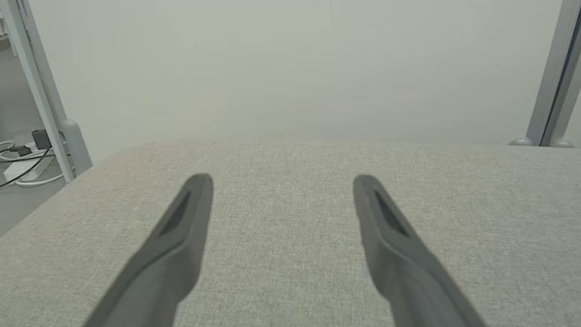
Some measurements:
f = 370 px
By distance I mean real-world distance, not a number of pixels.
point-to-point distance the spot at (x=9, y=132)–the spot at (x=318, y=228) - 163 centimetres.
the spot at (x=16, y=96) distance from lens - 181 centimetres.
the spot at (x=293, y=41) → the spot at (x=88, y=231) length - 49 centimetres.
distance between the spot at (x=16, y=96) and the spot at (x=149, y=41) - 152 centimetres.
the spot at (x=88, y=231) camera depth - 31 centimetres.
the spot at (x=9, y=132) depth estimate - 145 centimetres.
